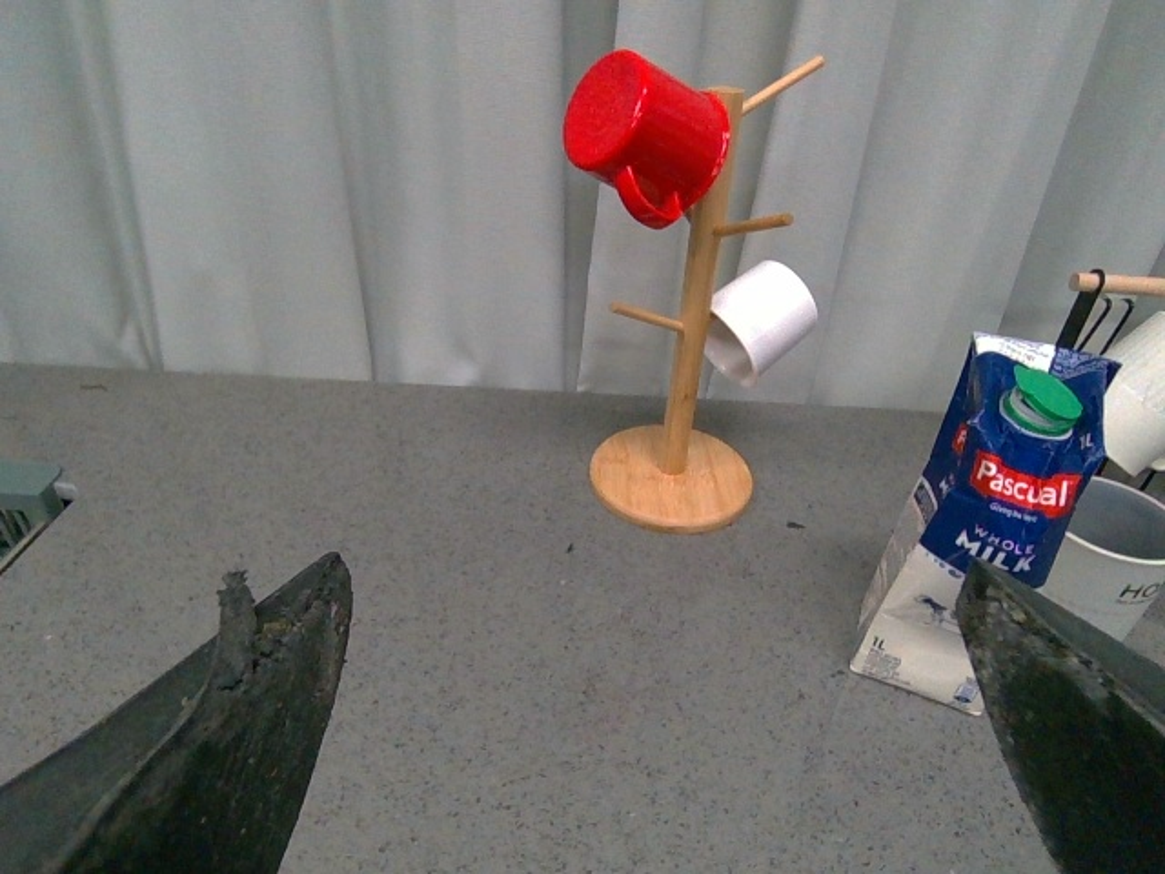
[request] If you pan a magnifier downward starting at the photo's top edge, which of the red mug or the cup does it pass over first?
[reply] the red mug
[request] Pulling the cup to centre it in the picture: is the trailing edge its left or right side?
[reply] right
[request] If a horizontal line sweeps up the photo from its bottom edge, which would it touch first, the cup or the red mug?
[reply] the cup
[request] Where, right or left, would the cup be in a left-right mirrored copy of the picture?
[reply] left
